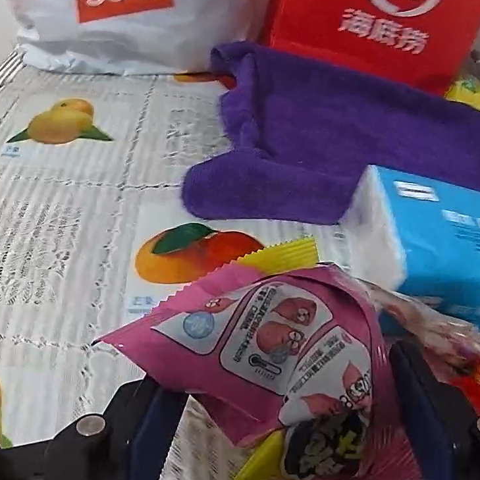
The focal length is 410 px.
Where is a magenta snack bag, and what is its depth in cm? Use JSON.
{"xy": [291, 348], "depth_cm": 9.1}
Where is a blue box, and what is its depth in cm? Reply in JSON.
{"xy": [478, 256], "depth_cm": 21.4}
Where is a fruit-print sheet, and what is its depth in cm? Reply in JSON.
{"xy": [42, 226], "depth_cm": 21.3}
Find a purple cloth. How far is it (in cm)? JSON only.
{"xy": [305, 125], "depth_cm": 36.4}
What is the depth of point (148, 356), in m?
0.086
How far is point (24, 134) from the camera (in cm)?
25.8
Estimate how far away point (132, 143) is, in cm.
28.3
